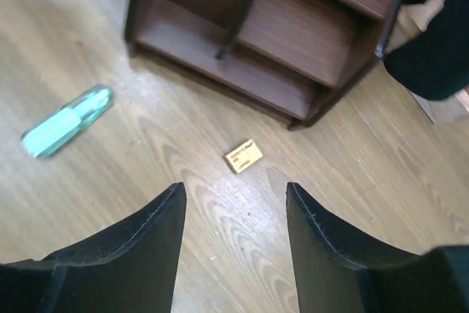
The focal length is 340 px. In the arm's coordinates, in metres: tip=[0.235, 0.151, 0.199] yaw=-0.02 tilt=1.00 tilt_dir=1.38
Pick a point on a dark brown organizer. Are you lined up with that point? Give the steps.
Dark brown organizer: pixel (281, 37)
Spot straight below the gripper: (191, 186)
Gap right in the image ≈ 0.063 m
Gap up in the image ≈ 0.120 m
Image right, in the arm's axes = (cos(yaw), sin(yaw)) = (cos(-0.02), sin(-0.02)) = (1.000, -0.020)
Image up, in the arm's axes = (-sin(yaw), cos(yaw)) = (0.020, 1.000)
Move = gap right * image right + gap up * image up = 0.063 * (1.000, -0.020) + 0.120 * (0.020, 1.000) = (0.065, 0.119) m
New position = tip + move = (0.235, 0.151) + (0.065, 0.119) = (0.300, 0.270) m
Distance to move = sqrt(0.065^2 + 0.119^2) = 0.136 m
Lined up (within 0.02 m)? 0.136 >= 0.02, so no
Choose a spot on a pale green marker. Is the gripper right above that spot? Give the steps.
Pale green marker: pixel (50, 135)
Spot straight below the gripper: (191, 186)
Gap right in the image ≈ -0.124 m
Gap up in the image ≈ 0.045 m
Image right, in the arm's axes = (cos(yaw), sin(yaw)) = (cos(-0.02), sin(-0.02)) = (1.000, -0.020)
Image up, in the arm's axes = (-sin(yaw), cos(yaw)) = (0.020, 1.000)
Move = gap right * image right + gap up * image up = -0.124 * (1.000, -0.020) + 0.045 * (0.020, 1.000) = (-0.123, 0.047) m
New position = tip + move = (0.235, 0.151) + (-0.123, 0.047) = (0.112, 0.198) m
Distance to move = sqrt((-0.123)^2 + 0.047^2) = 0.132 m
Lined up (within 0.02 m)? 0.132 >= 0.02, so no
